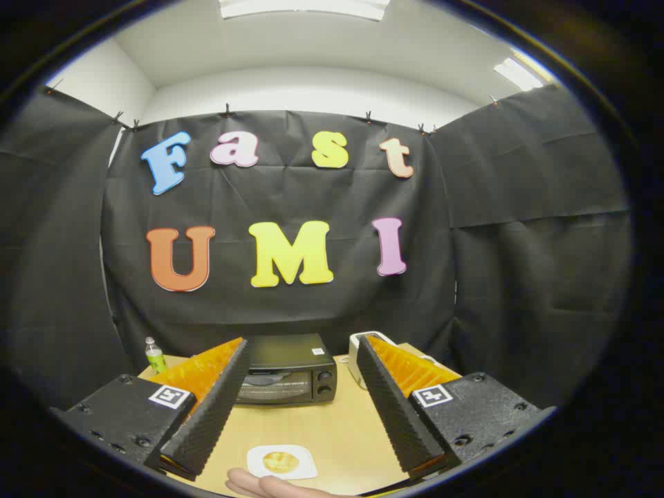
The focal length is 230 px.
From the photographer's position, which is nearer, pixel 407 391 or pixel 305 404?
pixel 407 391

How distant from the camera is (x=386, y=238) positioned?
106.0 cm

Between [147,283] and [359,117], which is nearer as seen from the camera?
[147,283]

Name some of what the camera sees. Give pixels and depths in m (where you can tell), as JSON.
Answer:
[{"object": "small green bottle", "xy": [155, 356], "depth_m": 0.466}, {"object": "black toaster oven", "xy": [288, 373], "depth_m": 0.468}, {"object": "wooden table", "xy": [334, 429]}, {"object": "white appliance", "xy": [353, 354]}, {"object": "small white plate", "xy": [299, 474]}]

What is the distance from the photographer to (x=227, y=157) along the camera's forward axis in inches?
36.31

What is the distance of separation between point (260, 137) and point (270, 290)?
87.4 centimetres

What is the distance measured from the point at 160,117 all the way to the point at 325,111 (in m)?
1.018

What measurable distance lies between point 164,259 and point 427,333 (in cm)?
136.2

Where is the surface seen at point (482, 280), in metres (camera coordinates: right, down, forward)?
(0.788, 0.172, 0.976)

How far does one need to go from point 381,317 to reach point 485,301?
570mm

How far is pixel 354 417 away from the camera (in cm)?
45.3

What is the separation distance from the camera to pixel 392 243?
3.487 feet

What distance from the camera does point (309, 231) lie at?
3.266 feet

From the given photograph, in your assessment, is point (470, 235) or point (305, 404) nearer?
point (305, 404)

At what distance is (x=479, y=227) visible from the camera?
1.006m

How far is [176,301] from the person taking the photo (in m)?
0.745

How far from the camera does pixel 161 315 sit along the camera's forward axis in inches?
27.90

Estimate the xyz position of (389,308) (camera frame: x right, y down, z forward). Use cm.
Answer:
(28.5, 32.3, 104.0)
